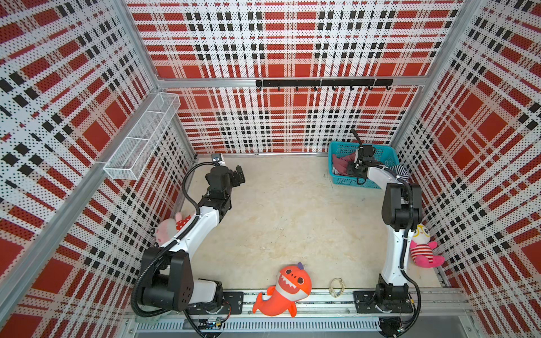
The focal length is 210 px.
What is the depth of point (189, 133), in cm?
115.7
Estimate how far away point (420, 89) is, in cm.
94.1
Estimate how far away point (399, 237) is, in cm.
61.0
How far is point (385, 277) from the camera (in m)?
0.659
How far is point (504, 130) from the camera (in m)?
0.620
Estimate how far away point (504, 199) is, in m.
0.624
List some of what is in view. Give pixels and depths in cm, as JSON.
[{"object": "red shark plush toy", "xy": [296, 278], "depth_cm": 72.2}, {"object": "clear plastic ring loop", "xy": [337, 278], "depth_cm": 79.7}, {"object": "white wire mesh shelf", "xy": [128, 162], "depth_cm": 69.8}]
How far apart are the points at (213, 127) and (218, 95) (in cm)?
21.1
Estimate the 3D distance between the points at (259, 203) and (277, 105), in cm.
49.9
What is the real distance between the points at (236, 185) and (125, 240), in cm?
43.9
